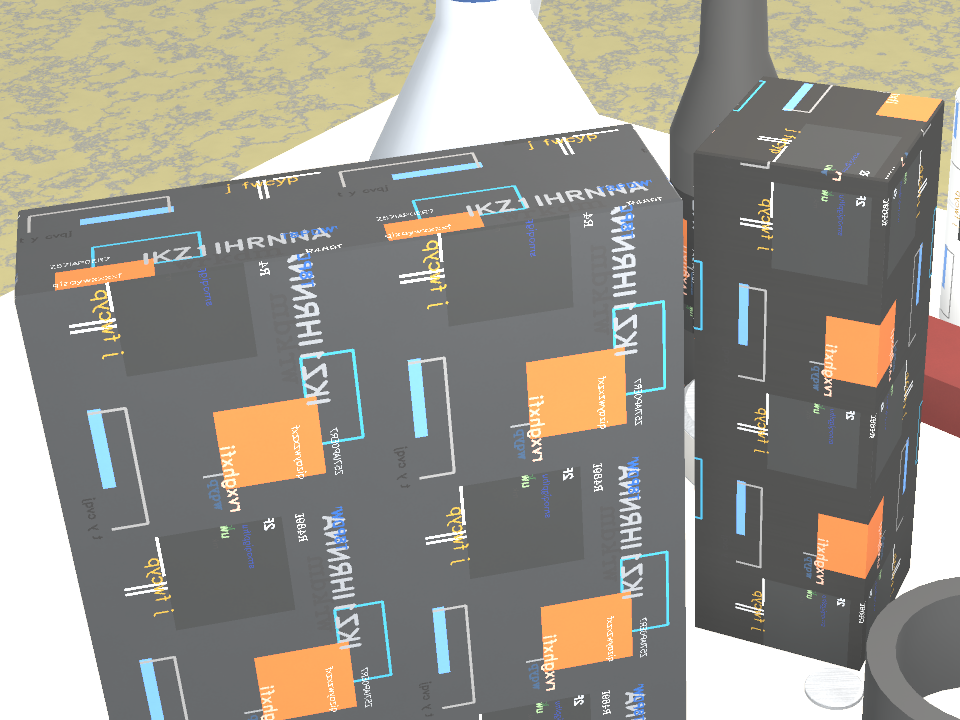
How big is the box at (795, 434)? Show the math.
True size ~ 23.2 cm
Opposite edges: (780, 649), (822, 84)
Apparent size = sqrt((822 - 780)**2 + (649 - 84)**2) = 567 px
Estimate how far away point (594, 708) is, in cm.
61.6
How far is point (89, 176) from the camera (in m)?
2.734
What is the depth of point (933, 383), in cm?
87.7
